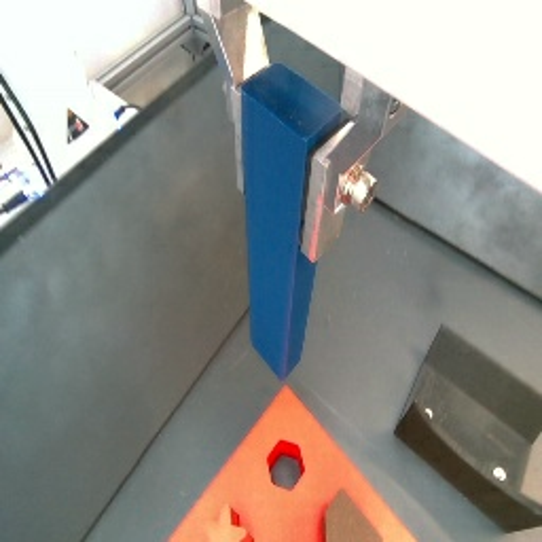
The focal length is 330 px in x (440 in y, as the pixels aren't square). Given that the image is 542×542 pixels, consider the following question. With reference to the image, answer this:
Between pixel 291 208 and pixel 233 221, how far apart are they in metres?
0.291

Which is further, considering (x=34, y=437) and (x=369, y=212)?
(x=369, y=212)

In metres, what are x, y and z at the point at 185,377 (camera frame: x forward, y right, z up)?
(0.394, -0.094, -0.093)

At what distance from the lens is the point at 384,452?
35.9 cm

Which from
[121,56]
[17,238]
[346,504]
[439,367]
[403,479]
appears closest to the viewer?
[346,504]

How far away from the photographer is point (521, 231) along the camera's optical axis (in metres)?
0.424

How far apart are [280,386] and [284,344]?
204 mm

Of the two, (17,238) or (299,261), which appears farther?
(17,238)

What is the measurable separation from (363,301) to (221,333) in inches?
7.47

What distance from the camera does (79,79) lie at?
0.452m

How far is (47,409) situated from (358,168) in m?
0.340

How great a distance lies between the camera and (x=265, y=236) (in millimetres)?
167

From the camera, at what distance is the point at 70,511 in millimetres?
330

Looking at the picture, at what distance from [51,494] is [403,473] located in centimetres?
35.6

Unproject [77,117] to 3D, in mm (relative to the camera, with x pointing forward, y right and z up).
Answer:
(454, -259, 162)

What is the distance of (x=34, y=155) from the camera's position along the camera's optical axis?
1.376 ft

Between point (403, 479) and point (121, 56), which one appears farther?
point (121, 56)

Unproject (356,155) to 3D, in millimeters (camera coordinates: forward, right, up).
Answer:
(117, 33, 31)

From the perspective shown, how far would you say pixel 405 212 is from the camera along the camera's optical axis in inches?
19.38

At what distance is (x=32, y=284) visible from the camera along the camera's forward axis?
1.022 ft

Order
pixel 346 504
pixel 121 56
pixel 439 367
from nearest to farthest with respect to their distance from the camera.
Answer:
pixel 346 504
pixel 439 367
pixel 121 56

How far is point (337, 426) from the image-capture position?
37.4 centimetres

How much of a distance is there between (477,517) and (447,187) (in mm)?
307
